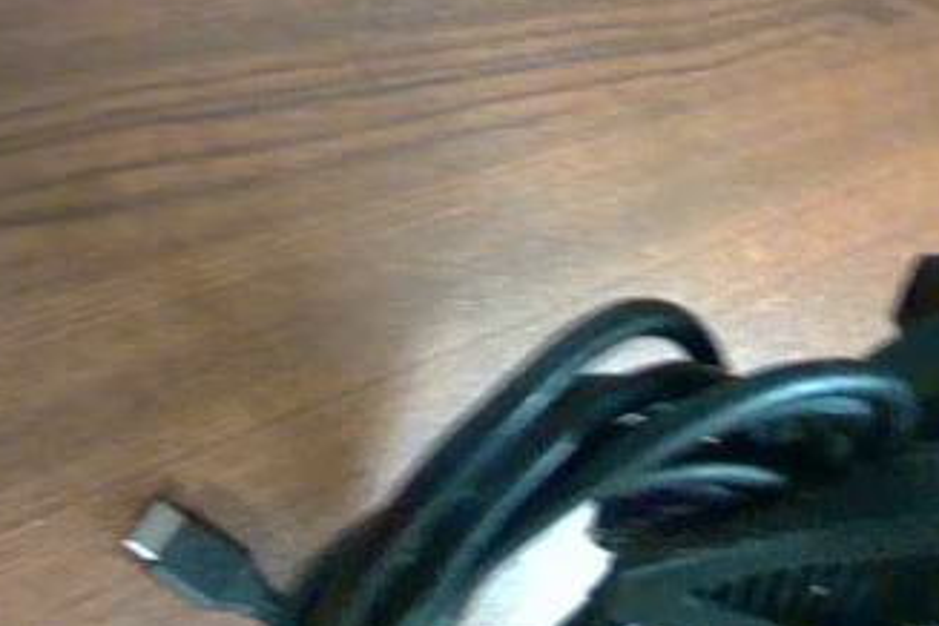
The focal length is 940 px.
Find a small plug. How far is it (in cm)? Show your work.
Pixel: (196, 558)
Opposite edges: (187, 595), (228, 537)
Size in the image = sqrt((228 - 187)**2 + (595 - 537)**2) = 71 px
Physical size ~ 1.9 cm
Depth = focal length * physical size / size in the image = 940 * 1.9 / 71 = 25.2 cm
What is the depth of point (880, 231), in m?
0.46
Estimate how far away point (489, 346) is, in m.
0.33
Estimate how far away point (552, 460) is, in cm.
14.9
